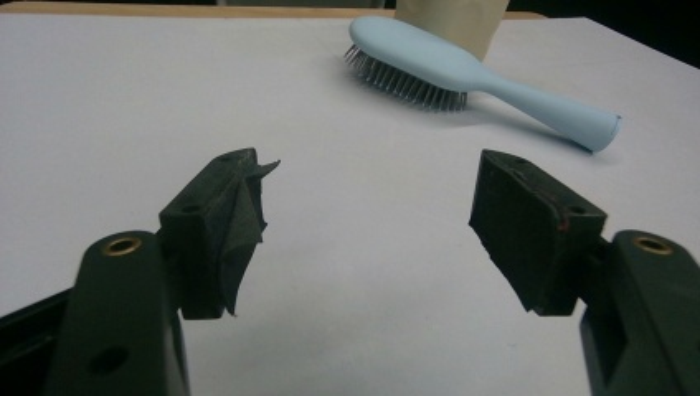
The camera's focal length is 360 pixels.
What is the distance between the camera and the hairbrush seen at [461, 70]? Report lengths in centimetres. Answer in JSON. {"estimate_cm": 27.7}
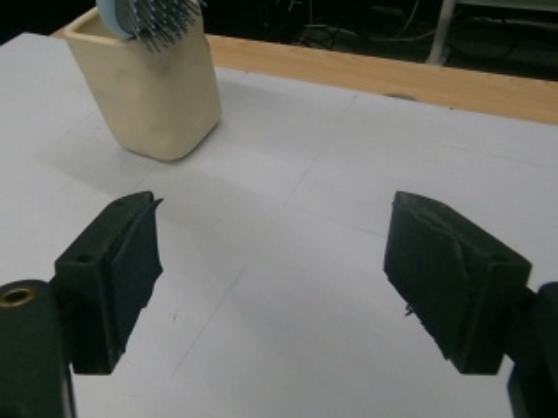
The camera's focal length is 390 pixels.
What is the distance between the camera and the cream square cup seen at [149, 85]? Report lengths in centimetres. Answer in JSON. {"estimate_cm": 25.6}
